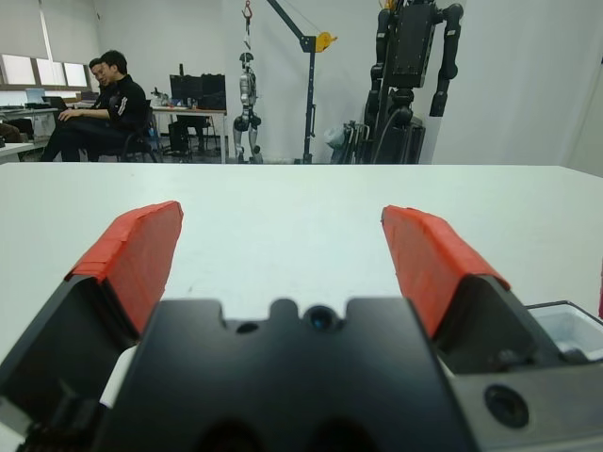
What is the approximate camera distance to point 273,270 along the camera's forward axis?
272 millimetres

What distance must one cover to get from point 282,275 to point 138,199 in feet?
1.02

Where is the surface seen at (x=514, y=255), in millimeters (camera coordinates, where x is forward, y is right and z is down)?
(329, 270, 22)

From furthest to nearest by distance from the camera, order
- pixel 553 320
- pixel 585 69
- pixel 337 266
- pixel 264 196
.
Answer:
1. pixel 585 69
2. pixel 264 196
3. pixel 337 266
4. pixel 553 320

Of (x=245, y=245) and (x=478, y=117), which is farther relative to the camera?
(x=478, y=117)

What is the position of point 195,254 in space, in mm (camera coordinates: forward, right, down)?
(292, -91, 18)

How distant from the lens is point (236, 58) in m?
2.37

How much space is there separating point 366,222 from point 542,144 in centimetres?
200.6

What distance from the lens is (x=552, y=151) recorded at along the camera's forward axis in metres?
1.68

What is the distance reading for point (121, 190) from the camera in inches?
19.34

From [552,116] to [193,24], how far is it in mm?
3785

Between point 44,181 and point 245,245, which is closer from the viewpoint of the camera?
point 245,245

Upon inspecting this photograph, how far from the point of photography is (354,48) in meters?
2.34

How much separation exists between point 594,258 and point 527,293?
0.17 meters

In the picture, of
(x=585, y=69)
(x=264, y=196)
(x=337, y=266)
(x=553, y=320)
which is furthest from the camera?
(x=585, y=69)

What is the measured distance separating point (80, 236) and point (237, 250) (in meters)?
0.18

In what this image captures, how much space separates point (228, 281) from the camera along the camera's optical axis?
0.25 meters

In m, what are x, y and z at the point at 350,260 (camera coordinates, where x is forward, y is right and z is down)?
(0.299, 0.071, 0.025)

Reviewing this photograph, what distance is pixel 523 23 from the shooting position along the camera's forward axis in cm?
152.3

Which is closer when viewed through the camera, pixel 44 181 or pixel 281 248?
pixel 281 248

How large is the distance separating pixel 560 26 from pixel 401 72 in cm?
99.0

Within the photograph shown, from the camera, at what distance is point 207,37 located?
3518 mm

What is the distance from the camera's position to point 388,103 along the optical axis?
5.100 feet
